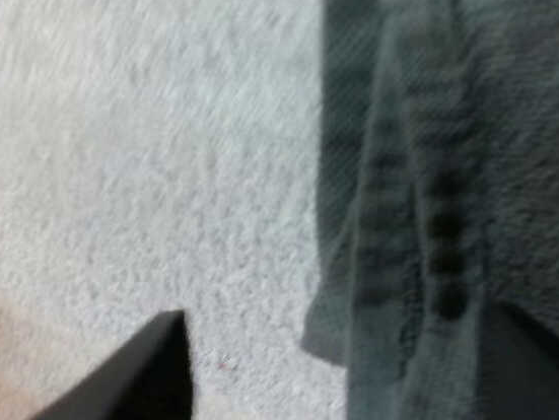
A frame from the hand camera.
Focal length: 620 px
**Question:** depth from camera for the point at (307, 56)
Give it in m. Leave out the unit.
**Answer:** 0.161

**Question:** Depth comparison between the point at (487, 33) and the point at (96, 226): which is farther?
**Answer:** point at (96, 226)

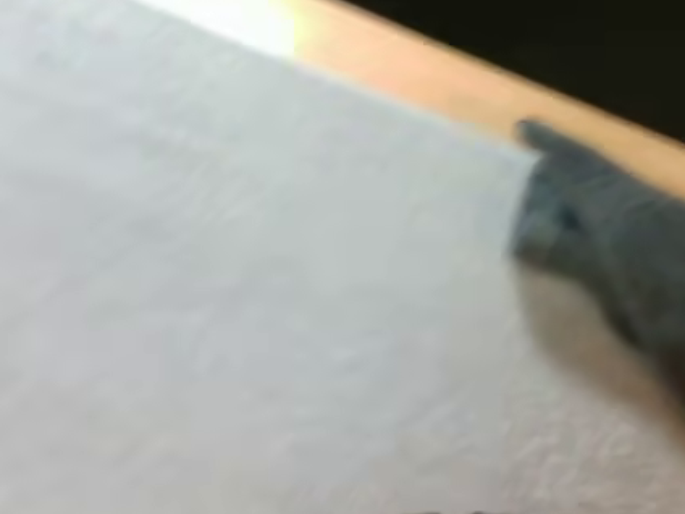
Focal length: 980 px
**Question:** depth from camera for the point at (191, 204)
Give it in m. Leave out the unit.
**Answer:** 0.531

